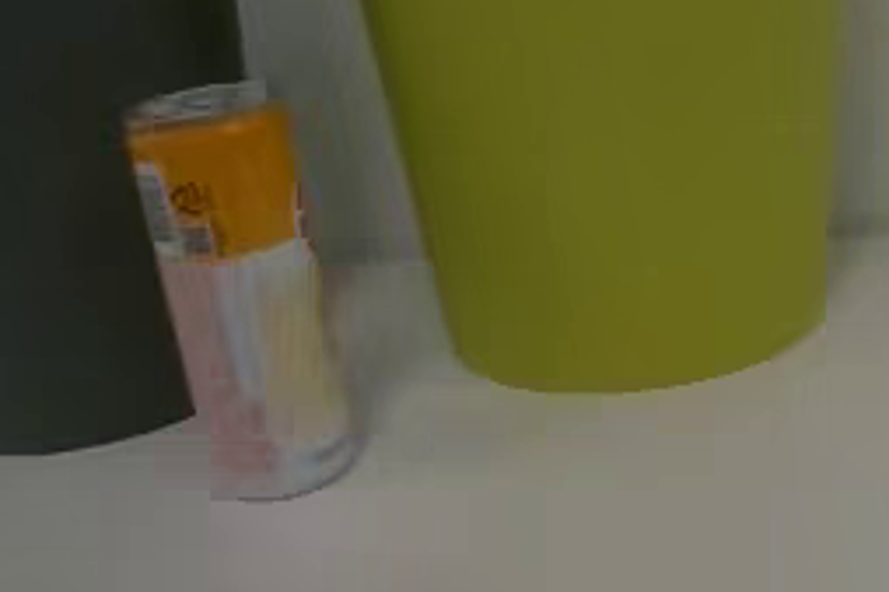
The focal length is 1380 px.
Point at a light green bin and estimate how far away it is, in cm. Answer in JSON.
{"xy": [603, 19], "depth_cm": 44.4}
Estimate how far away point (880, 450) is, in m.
0.443
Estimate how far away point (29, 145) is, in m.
0.483
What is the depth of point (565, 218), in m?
0.485
